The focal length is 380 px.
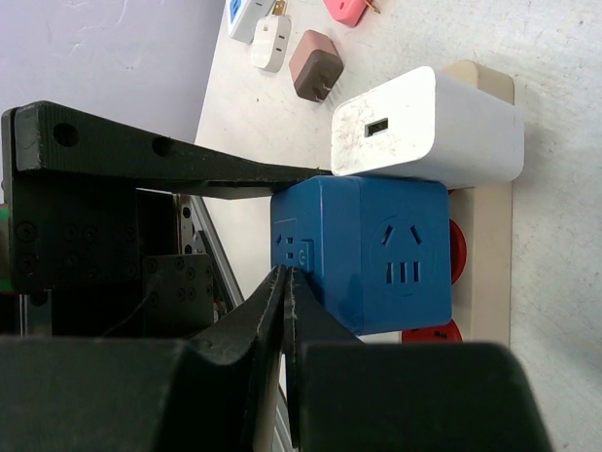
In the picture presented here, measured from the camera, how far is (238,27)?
48.2cm

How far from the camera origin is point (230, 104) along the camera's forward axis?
565 mm

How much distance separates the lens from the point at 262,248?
437mm

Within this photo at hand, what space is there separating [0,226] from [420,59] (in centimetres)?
23.8

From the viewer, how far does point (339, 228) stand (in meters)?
0.137

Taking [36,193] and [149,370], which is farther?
[36,193]

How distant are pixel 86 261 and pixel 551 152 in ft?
0.659

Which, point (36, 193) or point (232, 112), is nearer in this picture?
point (36, 193)

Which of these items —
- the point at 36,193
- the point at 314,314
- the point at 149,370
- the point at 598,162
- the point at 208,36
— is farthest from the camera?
the point at 208,36

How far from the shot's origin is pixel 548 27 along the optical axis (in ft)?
0.578

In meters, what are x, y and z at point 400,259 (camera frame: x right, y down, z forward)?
(0.038, 0.013, 0.146)

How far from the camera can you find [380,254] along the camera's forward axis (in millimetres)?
143

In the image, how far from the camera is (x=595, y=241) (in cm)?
15.4

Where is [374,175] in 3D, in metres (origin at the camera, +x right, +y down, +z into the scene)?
(0.029, -0.019, 0.148)

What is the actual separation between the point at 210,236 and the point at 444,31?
46.0cm

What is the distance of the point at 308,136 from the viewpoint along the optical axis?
36.2 centimetres

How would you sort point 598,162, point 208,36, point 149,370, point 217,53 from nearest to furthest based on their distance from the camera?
1. point 149,370
2. point 598,162
3. point 217,53
4. point 208,36

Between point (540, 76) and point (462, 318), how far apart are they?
119 mm

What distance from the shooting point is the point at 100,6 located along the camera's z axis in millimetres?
607

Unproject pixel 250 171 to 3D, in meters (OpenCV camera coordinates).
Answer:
(-0.021, -0.022, 0.158)

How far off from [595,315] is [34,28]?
0.769 metres

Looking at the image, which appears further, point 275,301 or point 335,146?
point 335,146

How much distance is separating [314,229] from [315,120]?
235 millimetres
